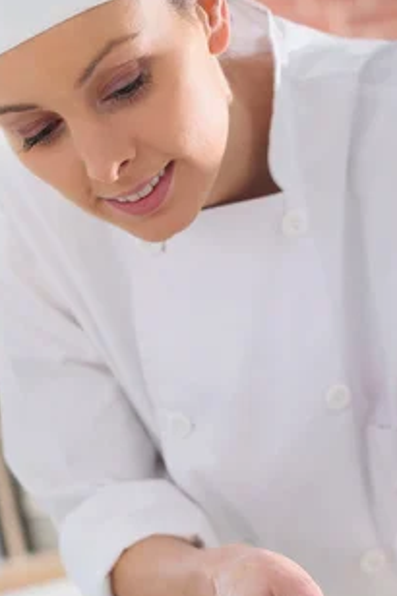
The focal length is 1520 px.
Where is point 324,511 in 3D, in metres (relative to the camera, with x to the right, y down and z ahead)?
(0.14, 0.24, 1.67)

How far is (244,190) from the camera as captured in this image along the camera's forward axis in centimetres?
168

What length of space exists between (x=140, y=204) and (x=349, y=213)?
0.33 meters

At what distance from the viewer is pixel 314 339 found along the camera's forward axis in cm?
163

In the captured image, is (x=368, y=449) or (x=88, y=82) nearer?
(x=88, y=82)

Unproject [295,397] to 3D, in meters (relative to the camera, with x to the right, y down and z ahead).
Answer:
(0.10, 0.11, 1.64)

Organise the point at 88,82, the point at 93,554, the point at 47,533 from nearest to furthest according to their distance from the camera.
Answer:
the point at 88,82 → the point at 93,554 → the point at 47,533

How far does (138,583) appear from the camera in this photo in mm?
1542

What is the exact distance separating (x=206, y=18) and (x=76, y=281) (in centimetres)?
41

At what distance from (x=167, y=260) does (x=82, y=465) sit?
0.83 ft

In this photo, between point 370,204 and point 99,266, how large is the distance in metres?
0.34

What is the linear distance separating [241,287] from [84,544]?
0.33m

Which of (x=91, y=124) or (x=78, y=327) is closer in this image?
(x=91, y=124)

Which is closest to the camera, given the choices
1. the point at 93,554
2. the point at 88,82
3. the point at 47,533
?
the point at 88,82

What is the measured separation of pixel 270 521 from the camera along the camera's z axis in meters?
1.70

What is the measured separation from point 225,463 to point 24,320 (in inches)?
12.0

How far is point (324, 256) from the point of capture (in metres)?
1.63

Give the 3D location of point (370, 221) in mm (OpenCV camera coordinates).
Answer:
(182, -81, 1607)

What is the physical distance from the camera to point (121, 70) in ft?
4.33

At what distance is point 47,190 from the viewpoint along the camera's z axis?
1.76m

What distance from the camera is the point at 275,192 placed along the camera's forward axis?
1.68 metres

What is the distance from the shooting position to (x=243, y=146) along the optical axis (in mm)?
1661
